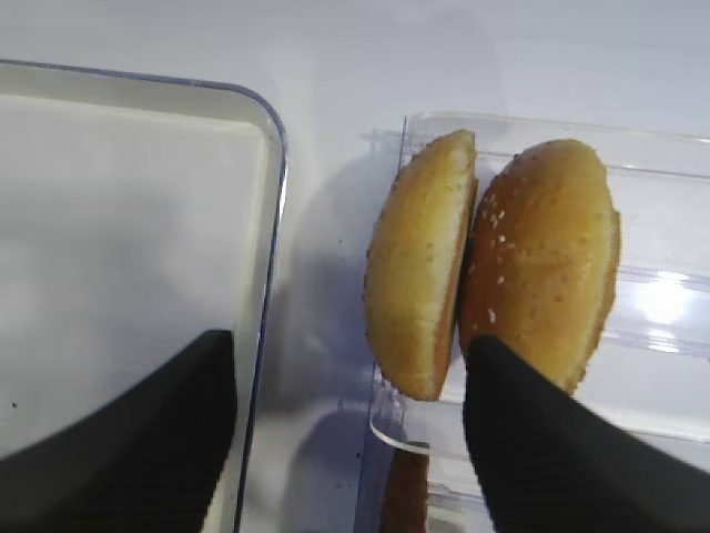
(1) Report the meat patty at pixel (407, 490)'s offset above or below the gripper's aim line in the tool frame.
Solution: 7.3 centimeters down
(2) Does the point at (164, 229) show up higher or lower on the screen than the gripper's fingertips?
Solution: higher
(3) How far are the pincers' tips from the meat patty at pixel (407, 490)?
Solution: around 8.3 centimeters
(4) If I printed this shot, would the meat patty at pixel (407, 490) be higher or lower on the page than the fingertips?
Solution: lower
